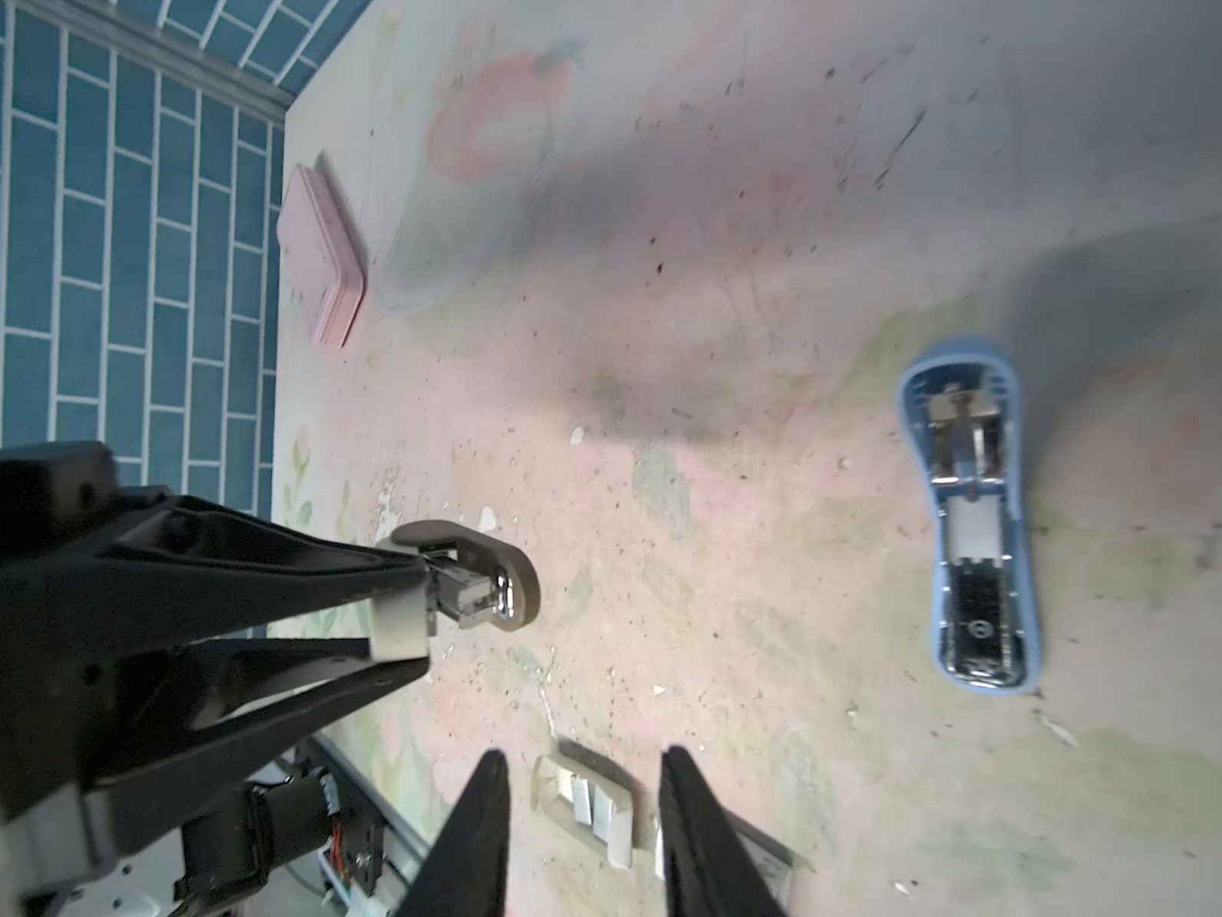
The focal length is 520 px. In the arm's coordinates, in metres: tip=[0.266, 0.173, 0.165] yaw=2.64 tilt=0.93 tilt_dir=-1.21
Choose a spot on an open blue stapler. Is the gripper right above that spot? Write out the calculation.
Open blue stapler: at (973, 524)
Where the gripper would land: (849, 641)
Error right in the picture ≈ 0.043 m
Error up in the picture ≈ 0.042 m
Picture right, in the arm's axes = (cos(yaw), sin(yaw)) = (cos(2.64), sin(2.64)) = (-0.877, 0.481)
Picture up, in the arm's axes = (-sin(yaw), cos(yaw)) = (-0.481, -0.877)
Move = error right * picture right + error up * picture up = 0.043 * (-0.877, 0.481) + 0.042 * (-0.481, -0.877) = (-0.058, -0.016) m
New position = tip + move = (0.266, 0.173) + (-0.058, -0.016) = (0.208, 0.157) m
Length of the move = sqrt((-0.058)^2 + (-0.016)^2) = 0.060 m
Lined up (within 0.02 m)? 0.060 >= 0.02, so no
